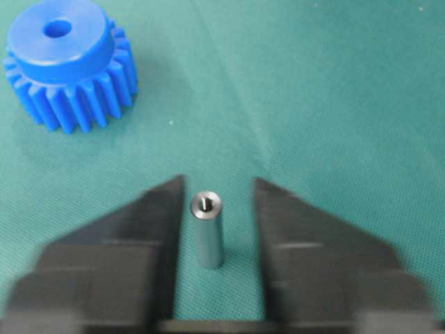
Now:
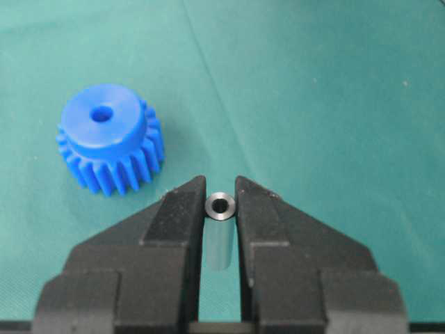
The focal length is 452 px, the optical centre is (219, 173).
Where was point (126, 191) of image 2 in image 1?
[90, 128]
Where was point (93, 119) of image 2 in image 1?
[46, 34]
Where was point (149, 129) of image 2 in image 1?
[117, 50]
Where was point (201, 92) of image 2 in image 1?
[182, 19]
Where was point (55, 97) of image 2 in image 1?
[11, 26]
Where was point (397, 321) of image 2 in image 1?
on the gripper
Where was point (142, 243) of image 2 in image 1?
on the gripper
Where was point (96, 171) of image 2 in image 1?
[50, 97]
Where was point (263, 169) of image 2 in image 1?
[256, 102]
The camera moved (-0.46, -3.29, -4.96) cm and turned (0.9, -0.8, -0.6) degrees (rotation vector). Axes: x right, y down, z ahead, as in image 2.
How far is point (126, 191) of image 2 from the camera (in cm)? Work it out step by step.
Same point in image 1: (90, 128)
Lens distortion: small
Without the rotation = (90, 128) rotated by (-0.9, 0.8, 0.6) degrees = (97, 134)
Parallax in y = 134 - 191 = -57 px
Pixels from centre = 134 - 173 = -39 px
Depth = (focal length * move down - pixels from centre * move ahead) / parallax = (452 * (-3.29) - (-39) * (-4.96)) / (-57) = (-1487.08 - 193.44) / (-57) = -1680.52 / (-57) = 29.5 cm
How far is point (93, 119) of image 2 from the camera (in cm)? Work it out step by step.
Same point in image 1: (46, 34)
Lens distortion: small
Without the rotation = (46, 34) rotated by (-0.9, 0.8, 0.6) degrees = (55, 41)
Parallax in y = 41 - 119 = -78 px
Pixels from centre = 41 - 173 = -132 px
Depth = (focal length * move down - pixels from centre * move ahead) / parallax = (452 * (-3.29) - (-132) * (-4.96)) / (-78) = (-1487.08 - 654.72) / (-78) = -2141.8 / (-78) = 27.5 cm
